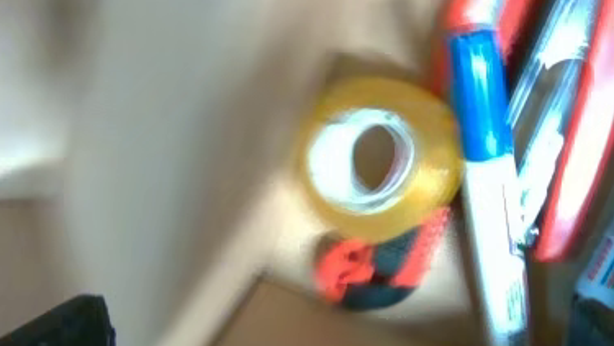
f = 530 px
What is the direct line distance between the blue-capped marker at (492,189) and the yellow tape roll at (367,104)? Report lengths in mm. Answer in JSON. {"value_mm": 51}
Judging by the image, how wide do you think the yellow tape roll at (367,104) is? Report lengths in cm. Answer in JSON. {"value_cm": 5.6}
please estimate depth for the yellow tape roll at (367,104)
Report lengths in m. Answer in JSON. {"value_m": 0.177}
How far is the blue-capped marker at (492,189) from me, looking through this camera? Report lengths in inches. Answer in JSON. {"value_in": 7.0}
